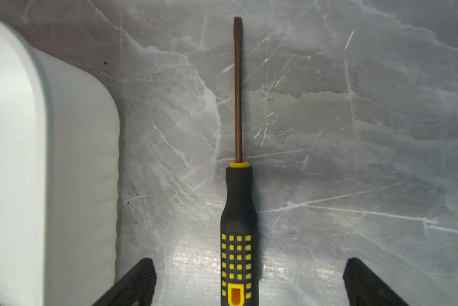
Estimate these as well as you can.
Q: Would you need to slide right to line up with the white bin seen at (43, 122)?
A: no
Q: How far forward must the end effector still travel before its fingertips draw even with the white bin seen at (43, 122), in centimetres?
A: 3.7
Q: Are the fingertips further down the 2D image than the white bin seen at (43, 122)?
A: yes
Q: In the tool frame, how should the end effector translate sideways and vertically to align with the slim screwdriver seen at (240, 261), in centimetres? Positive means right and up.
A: (-0.8, -2.7)
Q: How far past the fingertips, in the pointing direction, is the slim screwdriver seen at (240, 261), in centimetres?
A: 2.5
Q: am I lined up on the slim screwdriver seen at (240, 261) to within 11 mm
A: no
